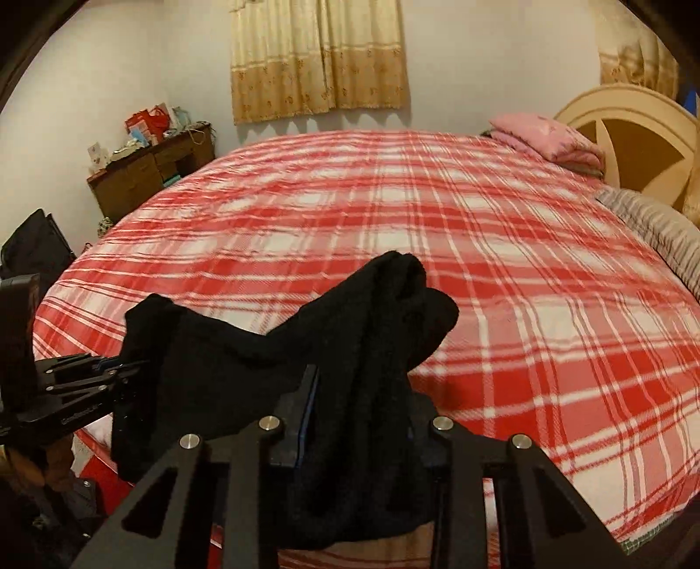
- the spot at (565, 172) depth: 72.6 cm
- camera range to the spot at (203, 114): 183.3 cm
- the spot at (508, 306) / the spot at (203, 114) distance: 291.3 cm
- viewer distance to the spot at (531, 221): 41.4 cm
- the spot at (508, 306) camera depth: 25.6 cm
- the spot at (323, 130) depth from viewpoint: 198.4 cm
